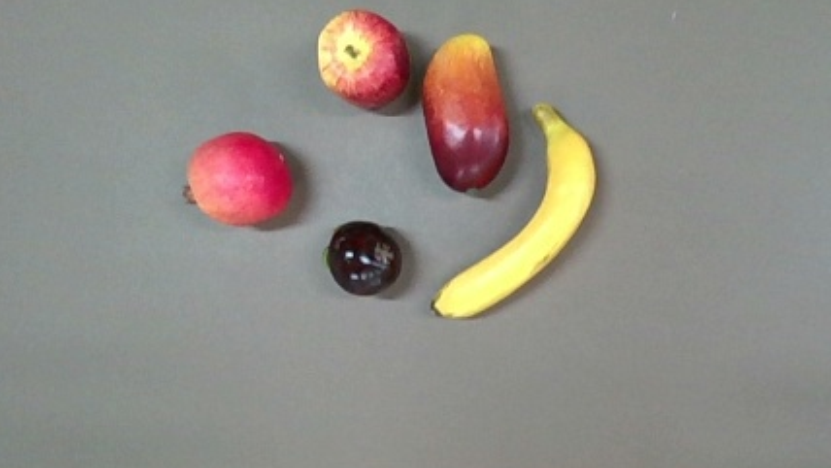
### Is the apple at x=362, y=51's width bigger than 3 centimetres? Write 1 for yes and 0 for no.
1

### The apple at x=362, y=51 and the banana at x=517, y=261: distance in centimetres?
~19.8 centimetres

